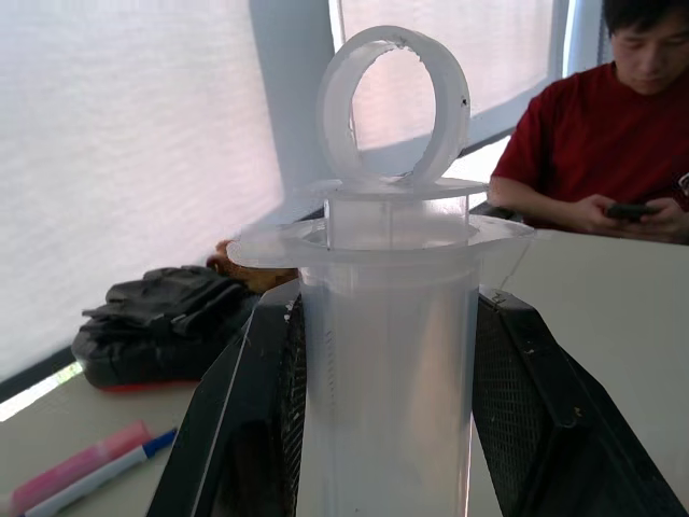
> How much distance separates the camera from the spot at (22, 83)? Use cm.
57.0 centimeters
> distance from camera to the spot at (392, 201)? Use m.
0.077 meters
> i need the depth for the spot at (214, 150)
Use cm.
86.2 centimeters
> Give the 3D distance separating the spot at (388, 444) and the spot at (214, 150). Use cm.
85.9 centimeters
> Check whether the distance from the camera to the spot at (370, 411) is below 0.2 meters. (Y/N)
Y
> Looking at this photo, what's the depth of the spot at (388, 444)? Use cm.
9.1 centimeters
